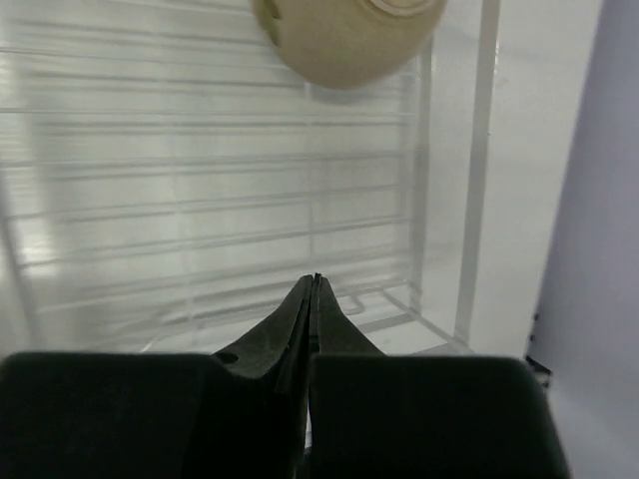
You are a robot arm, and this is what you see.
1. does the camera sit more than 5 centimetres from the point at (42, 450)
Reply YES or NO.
NO
